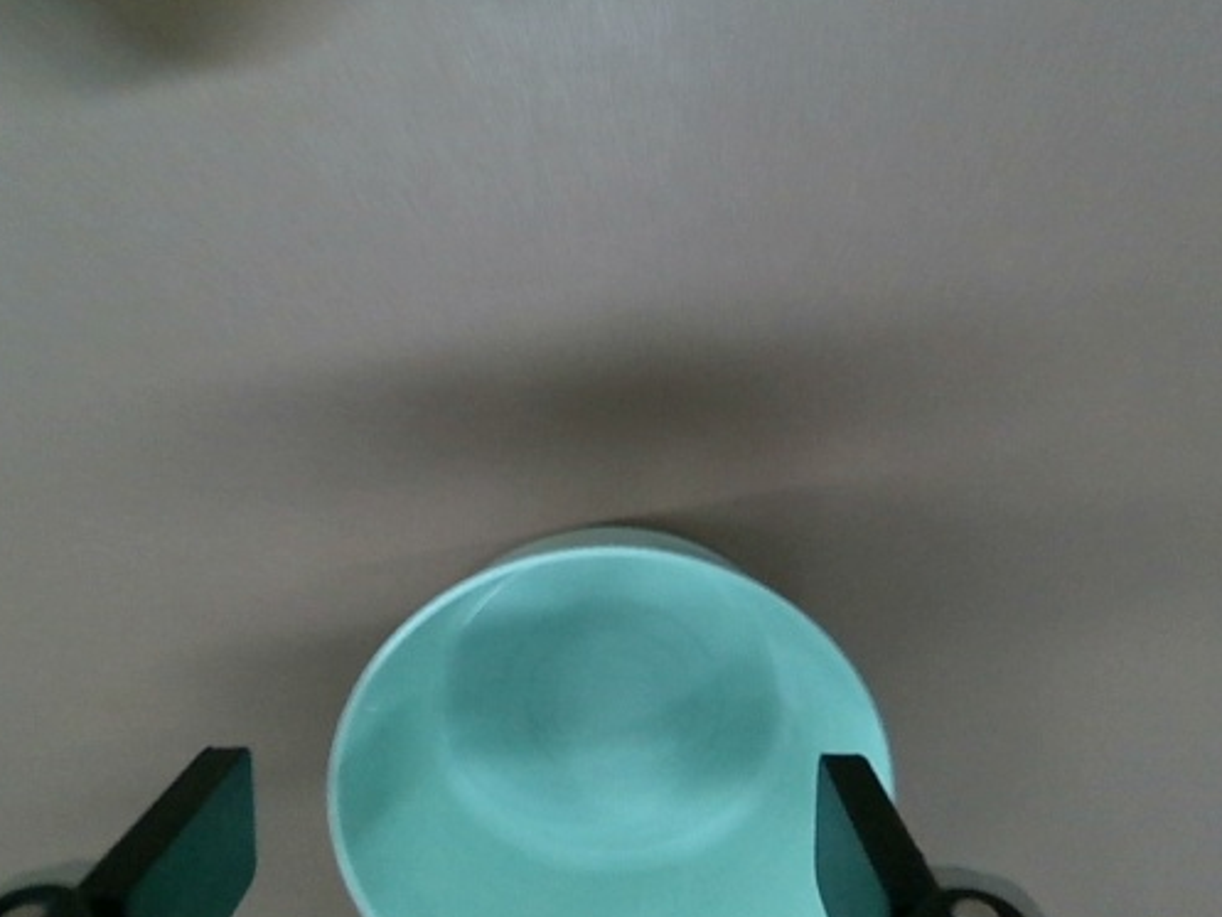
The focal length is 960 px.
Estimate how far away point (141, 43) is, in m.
0.207
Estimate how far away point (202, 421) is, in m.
0.230
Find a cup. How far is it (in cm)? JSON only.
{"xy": [574, 753], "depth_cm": 25.6}
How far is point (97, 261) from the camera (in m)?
0.220
